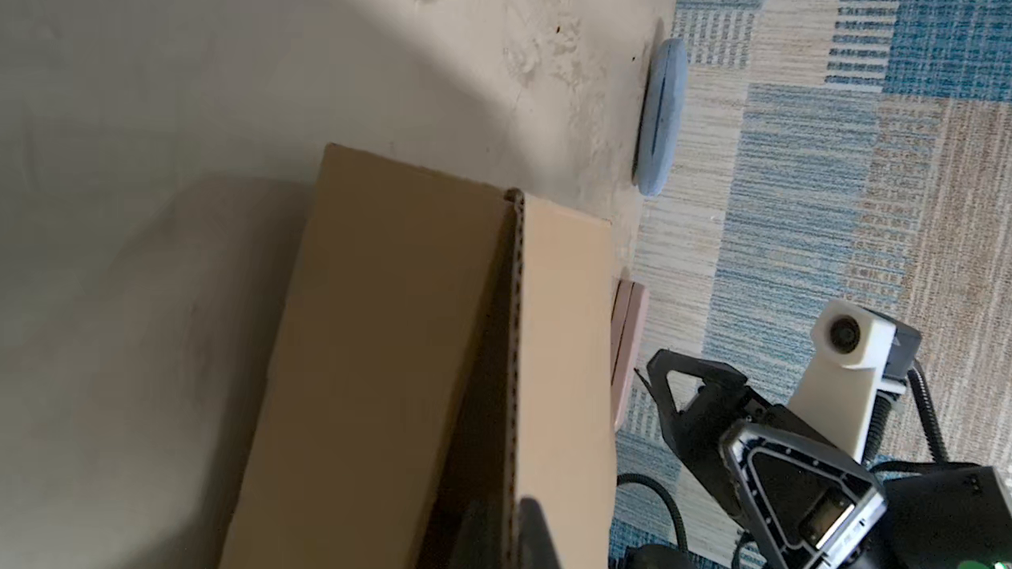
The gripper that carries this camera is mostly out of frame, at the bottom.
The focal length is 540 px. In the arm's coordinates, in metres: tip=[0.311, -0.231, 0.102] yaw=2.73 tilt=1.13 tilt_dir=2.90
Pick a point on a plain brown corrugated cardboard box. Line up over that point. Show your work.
Plain brown corrugated cardboard box: at (441, 352)
Going straight down, the gripper lands at: (162, 396)
Error right in the image ≈ 0.018 m
Error up in the image ≈ 0.019 m
Image right, in the arm's axes = (cos(yaw), sin(yaw)) = (cos(2.73), sin(2.73)) = (-0.916, 0.400)
Image up, in the arm's axes = (-sin(yaw), cos(yaw)) = (-0.400, -0.916)
Move = error right × image right + error up × image up = 0.018 × (-0.916, 0.400) + 0.019 × (-0.400, -0.916) = (-0.024, -0.010) m
Target = tip + move = (0.311, -0.231) + (-0.024, -0.010) = (0.287, -0.241) m
Distance to move = √((-0.024)² + (-0.010)²) = 0.026 m
Lined up before moving (within 0.02 m)? 0.026 ≥ 0.02, so no
